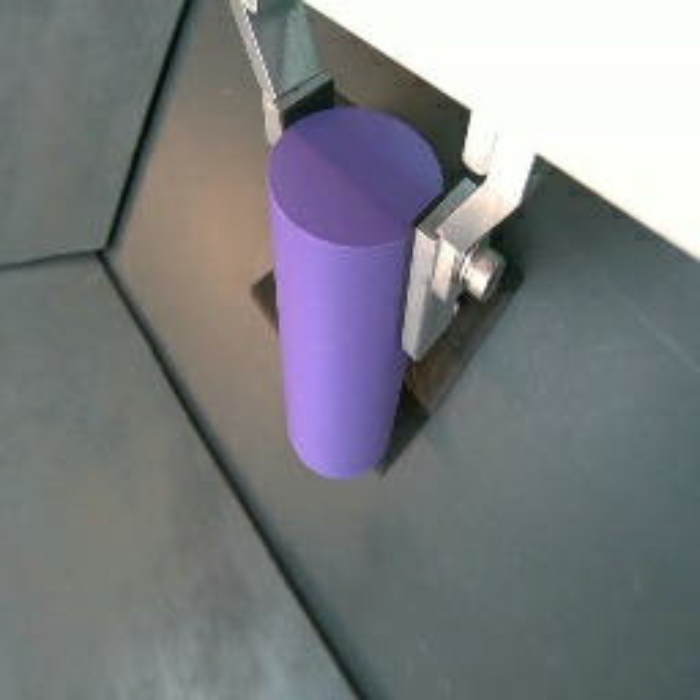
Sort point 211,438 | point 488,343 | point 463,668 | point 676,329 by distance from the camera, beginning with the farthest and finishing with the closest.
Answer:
point 211,438
point 463,668
point 488,343
point 676,329

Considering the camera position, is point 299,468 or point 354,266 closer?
point 354,266

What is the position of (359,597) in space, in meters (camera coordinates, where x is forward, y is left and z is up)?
(0.294, -0.012, -0.129)

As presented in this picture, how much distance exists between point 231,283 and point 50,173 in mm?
183

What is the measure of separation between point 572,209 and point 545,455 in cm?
9.7

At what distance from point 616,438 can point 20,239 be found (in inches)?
18.62

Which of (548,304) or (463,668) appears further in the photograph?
(463,668)

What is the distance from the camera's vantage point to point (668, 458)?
7.89 inches

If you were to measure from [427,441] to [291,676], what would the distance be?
0.157 metres

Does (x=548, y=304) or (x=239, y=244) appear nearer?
(x=548, y=304)

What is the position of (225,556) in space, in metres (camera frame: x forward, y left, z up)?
(0.315, 0.086, -0.115)

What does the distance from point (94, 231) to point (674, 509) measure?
44.7cm

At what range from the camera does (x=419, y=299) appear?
11.4cm

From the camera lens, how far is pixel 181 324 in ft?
1.173

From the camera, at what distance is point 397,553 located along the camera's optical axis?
0.906 ft

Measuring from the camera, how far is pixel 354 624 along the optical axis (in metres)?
0.298

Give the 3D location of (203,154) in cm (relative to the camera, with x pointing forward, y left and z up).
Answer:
(33.0, 10.7, 11.4)

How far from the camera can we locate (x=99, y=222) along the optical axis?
38.2 cm

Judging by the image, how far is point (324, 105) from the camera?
0.437 ft

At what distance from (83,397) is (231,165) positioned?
0.627 feet

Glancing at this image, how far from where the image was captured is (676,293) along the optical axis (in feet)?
0.636

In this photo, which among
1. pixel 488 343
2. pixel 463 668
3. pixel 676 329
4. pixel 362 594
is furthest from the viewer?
pixel 362 594

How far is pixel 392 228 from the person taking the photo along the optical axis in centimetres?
10.5
